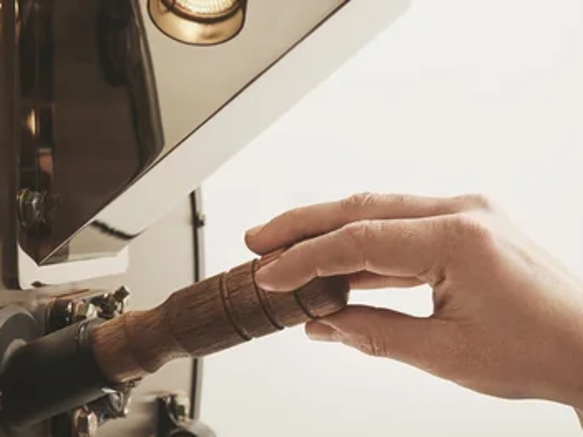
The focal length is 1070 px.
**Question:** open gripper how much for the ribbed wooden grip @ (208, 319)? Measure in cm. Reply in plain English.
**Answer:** Somewhere near 3.0 cm.

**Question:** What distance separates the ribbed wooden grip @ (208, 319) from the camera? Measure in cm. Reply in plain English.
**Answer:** Roughly 46.3 cm from the viewpoint.

